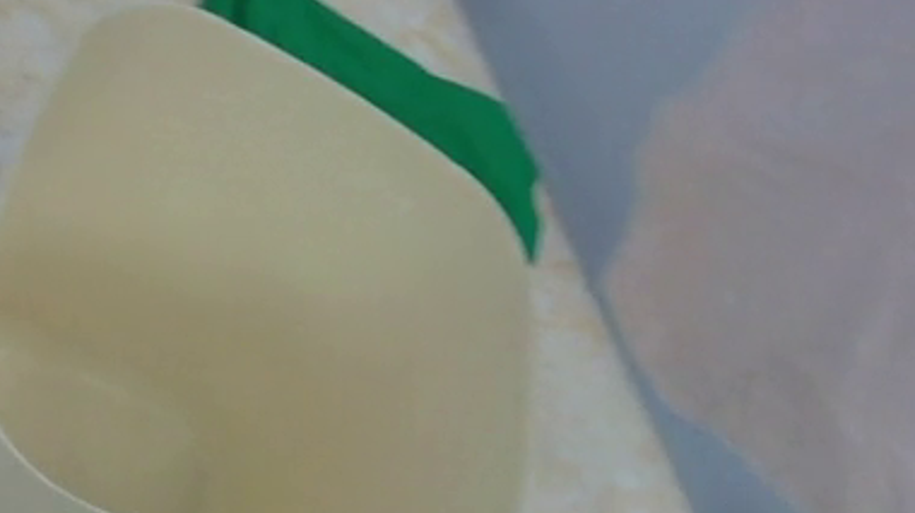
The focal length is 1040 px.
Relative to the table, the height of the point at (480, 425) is twenty-four centimetres.
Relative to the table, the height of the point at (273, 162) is twenty-two centimetres.
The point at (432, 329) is twenty-two centimetres above the table.
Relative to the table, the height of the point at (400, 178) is twenty-five centimetres.
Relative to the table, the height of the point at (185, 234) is fifteen centimetres.
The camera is fifty-four centimetres above the table.
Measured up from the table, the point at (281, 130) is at twenty-four centimetres.
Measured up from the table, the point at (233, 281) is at fourteen centimetres.
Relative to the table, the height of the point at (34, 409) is zero centimetres.
